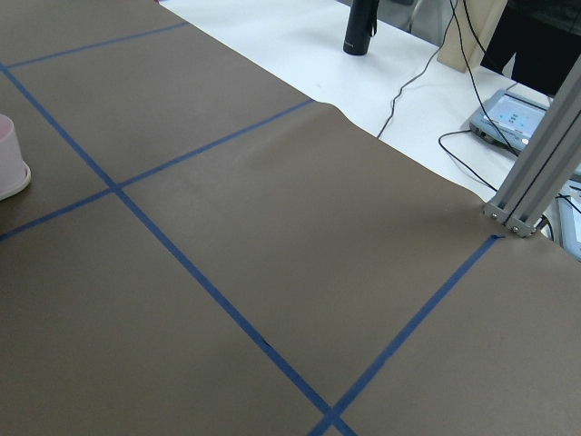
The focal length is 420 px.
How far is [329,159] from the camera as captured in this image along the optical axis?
0.666 m

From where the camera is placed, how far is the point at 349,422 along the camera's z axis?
15.39 inches

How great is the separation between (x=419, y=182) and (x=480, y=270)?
17.2cm

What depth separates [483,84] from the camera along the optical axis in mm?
1141

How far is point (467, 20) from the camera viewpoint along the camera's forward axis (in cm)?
110.5

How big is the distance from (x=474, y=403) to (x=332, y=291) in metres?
0.182

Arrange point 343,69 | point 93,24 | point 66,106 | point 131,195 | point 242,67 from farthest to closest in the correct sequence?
point 343,69
point 93,24
point 242,67
point 66,106
point 131,195

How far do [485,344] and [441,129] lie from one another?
0.621 m

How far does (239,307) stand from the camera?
463 mm

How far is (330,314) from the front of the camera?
1.539ft

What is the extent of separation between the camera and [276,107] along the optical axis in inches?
29.76

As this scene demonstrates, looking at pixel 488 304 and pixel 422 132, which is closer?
pixel 488 304

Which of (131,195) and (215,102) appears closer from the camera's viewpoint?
(131,195)

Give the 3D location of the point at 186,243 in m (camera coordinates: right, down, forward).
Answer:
(-0.130, 0.034, 0.518)

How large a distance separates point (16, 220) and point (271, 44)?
2.856 ft

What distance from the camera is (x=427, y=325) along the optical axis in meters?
0.473

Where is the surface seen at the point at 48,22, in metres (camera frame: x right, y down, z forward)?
(-0.522, -0.418, 0.898)

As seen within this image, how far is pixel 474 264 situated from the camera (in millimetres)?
543

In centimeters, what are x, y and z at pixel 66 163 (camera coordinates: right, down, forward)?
(-32.1, -7.6, 59.8)

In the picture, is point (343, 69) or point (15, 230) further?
point (343, 69)

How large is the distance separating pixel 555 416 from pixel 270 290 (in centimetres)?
31.5

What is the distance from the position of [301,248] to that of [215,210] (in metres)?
0.129

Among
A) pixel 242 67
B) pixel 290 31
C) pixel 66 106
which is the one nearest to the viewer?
pixel 66 106
